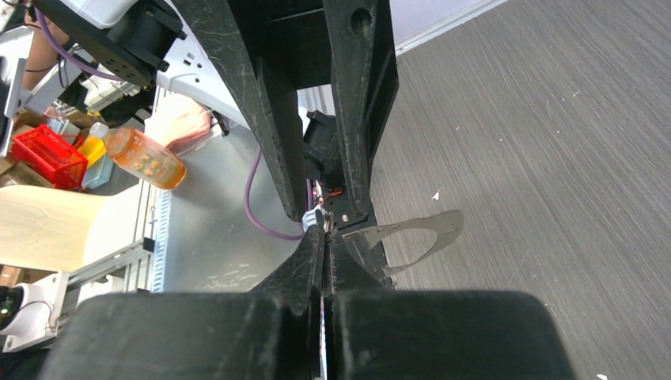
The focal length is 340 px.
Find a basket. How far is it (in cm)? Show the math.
Location: (40, 148)
Opposite edges: (38, 173), (63, 140)
Apparent span = sqrt((63 - 38)^2 + (173 - 140)^2) = 41 px
True span ≈ 30.6 cm
Distance from the camera = focal length * true span / apparent span = 340 * 30.6 / 41 = 253.8 cm
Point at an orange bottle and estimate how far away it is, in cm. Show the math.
Location: (141, 156)
Opposite edges: (125, 170), (147, 136)
Apparent span = sqrt((147 - 125)^2 + (170 - 136)^2) = 40 px
True span ≈ 8.4 cm
Distance from the camera = focal length * true span / apparent span = 340 * 8.4 / 40 = 71.4 cm
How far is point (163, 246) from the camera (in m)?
0.74
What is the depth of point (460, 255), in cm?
46.7
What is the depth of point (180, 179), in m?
0.80
